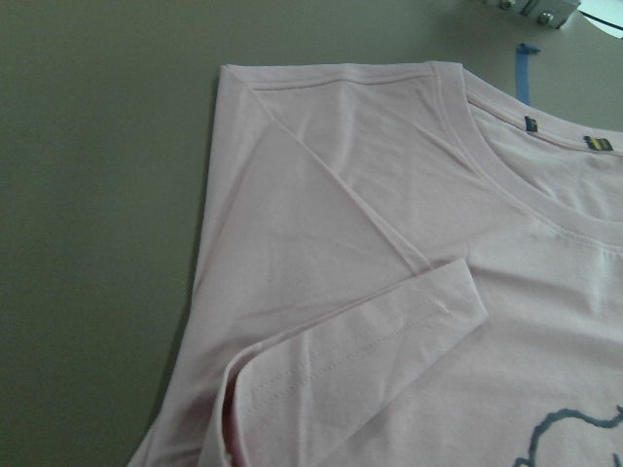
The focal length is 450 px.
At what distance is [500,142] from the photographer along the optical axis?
0.275 metres

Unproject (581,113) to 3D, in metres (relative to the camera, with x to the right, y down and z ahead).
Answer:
(0.185, -0.084, 0.309)

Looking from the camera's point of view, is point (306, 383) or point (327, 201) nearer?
point (306, 383)

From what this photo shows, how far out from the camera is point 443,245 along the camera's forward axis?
230 millimetres

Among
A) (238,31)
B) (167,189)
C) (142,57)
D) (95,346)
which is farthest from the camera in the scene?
(238,31)

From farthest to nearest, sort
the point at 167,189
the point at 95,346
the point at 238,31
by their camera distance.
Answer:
the point at 238,31, the point at 167,189, the point at 95,346

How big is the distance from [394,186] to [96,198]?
0.474ft

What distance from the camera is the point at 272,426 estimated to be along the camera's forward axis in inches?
6.75

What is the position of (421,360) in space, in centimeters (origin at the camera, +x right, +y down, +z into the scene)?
(4.8, 5.5, 20.0)

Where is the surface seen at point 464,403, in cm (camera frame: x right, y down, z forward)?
(6.7, 7.3, 19.8)

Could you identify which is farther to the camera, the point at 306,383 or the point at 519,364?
the point at 519,364

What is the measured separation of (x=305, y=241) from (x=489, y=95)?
0.169 m

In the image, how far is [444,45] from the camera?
301 millimetres

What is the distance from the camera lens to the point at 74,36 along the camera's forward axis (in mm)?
229

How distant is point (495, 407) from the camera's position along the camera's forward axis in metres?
0.201

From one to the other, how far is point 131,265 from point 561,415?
204mm

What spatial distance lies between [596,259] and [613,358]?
56mm

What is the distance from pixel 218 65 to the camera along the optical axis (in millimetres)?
245

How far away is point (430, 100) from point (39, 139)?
211 mm

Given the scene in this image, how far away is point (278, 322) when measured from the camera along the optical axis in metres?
0.191

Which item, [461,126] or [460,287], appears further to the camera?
[461,126]

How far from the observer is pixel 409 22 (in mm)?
302

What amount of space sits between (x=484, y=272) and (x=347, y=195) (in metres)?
0.080
